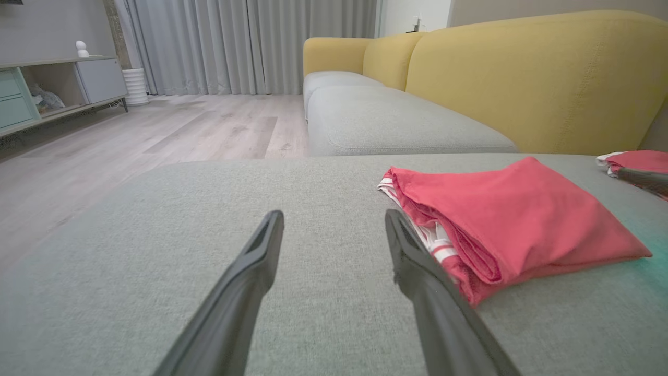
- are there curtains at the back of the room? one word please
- yes
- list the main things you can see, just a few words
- sofa, folded red cloth, curtains, cabinet, gripper fingers
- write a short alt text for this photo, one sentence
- a gripper reaches over a grey sofa seat with folded red fabric on it in a living room.
- How far from the garment at [512, 208] is point [495, 15]? Roughly is fine.
- roughly 148 centimetres
